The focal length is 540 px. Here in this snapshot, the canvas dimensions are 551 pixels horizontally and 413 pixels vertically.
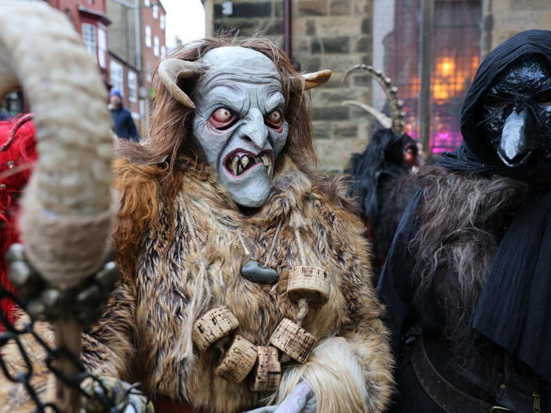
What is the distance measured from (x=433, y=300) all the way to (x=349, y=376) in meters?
0.44

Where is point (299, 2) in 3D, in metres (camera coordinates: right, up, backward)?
(0.30, 2.55, -6.79)

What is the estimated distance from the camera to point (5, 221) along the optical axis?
174 centimetres

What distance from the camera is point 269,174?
1936 mm

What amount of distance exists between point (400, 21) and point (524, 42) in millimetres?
5461

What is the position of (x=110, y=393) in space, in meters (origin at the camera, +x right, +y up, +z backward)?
(-0.34, -0.39, -1.13)

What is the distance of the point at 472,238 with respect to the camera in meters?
1.87

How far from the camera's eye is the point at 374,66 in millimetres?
6879

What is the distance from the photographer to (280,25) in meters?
6.87

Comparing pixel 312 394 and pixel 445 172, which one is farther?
pixel 445 172

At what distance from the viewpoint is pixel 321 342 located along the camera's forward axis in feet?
6.00

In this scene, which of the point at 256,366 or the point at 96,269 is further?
the point at 256,366

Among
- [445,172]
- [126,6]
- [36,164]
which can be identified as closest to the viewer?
[36,164]

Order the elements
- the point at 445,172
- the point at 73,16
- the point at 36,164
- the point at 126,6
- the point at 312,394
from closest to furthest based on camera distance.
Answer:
the point at 36,164, the point at 312,394, the point at 445,172, the point at 73,16, the point at 126,6

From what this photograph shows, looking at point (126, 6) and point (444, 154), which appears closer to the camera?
point (444, 154)

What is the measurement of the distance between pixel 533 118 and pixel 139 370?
1.48 metres

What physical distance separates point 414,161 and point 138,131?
98.2 inches

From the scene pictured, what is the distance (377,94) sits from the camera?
692cm

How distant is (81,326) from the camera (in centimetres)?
94

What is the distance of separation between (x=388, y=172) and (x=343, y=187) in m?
2.12

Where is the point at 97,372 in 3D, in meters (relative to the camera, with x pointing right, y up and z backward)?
(-0.47, -0.44, -1.43)

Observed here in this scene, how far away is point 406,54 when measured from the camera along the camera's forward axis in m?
6.98

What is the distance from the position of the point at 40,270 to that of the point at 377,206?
337 centimetres
